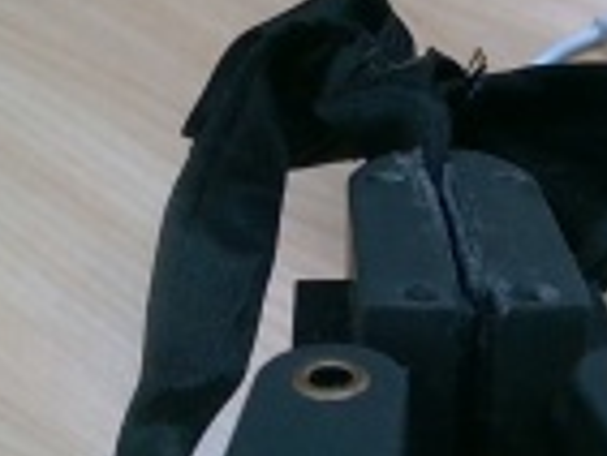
1. Which one is less deep in the scene, the surface at 6,397 or the surface at 488,230?
The surface at 488,230 is the nearer one.
2. So how far is the surface at 299,376 from the surface at 535,359 (inches)?
Best guess: 0.8 inches.
3. In this image, which is closer: the surface at 535,359 or the surface at 411,2?
The closer one is the surface at 535,359.
4. Need the closer of the surface at 346,385 and the surface at 114,337 to the camera.
The surface at 346,385, it seems.
5. Find the distance between the surface at 299,376 and the camera. I need it in inches.
It's 2.8 inches away.
6. How far are the surface at 346,385 and the surface at 6,397 from each other (inches)?
Roughly 7.1 inches in a straight line.
